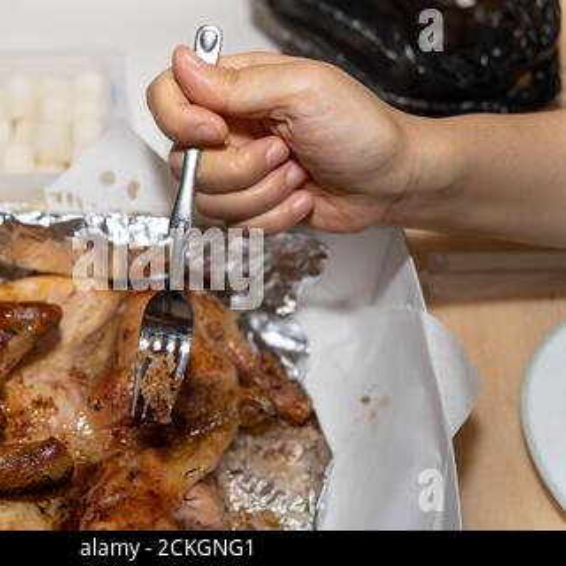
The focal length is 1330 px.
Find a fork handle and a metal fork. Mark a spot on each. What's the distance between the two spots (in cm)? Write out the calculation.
Fork handle: pixel (191, 158), depth ≈ 59.0 cm
Metal fork: pixel (174, 301), depth ≈ 62.1 cm
Difference in the image plane ≈ 6.5 cm
Depth difference = 62.1 - 59.0 = 3.1 cm
Distance = sqrt(difference in the image plane^2 + depth difference^2) = sqrt(6.5^2 + 3.1^2) = 7.2 cm
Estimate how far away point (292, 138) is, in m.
0.610
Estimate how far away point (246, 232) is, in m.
0.655
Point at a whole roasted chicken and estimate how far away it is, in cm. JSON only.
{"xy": [62, 414], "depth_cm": 61.7}
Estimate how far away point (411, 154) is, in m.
0.622
